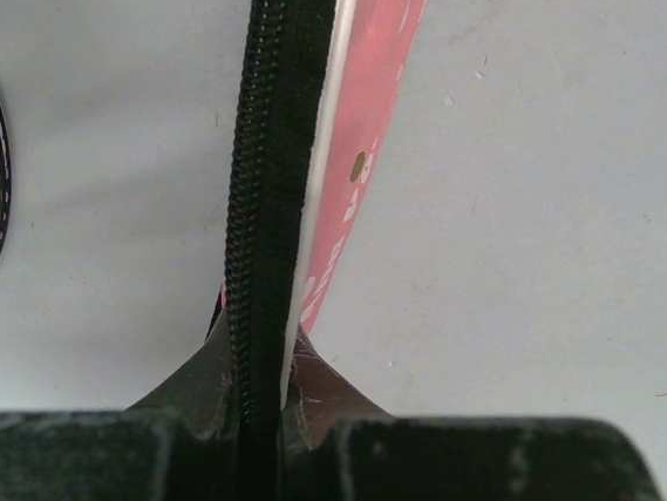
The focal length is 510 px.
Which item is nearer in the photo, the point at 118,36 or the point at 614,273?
the point at 614,273

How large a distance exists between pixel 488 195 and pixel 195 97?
0.154 metres

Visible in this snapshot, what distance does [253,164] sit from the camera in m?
0.071

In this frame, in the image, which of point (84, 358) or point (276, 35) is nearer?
point (276, 35)

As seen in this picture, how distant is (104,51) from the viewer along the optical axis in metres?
0.282

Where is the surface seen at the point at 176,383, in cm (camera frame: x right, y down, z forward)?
(-2.8, 2.4, 8.7)

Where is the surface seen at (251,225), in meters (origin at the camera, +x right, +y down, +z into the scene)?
(-0.012, -0.004, 0.073)

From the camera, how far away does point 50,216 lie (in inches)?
13.79

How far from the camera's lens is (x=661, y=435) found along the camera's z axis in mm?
189

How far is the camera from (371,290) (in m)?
0.233

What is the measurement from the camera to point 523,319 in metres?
0.203

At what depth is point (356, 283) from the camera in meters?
0.235

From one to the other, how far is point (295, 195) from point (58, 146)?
0.319 meters

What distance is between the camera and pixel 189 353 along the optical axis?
306 millimetres

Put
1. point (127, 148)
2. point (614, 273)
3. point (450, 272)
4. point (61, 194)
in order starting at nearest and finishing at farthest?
point (614, 273), point (450, 272), point (127, 148), point (61, 194)

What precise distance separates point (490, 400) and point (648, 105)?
122 mm

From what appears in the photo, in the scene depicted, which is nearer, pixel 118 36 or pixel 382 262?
pixel 382 262

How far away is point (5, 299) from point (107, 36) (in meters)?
0.273

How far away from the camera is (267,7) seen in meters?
0.068

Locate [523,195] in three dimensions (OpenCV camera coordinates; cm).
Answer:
(6.8, -2.0, 19.3)

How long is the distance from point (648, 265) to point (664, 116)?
48 millimetres

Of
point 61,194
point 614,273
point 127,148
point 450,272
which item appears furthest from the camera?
point 61,194
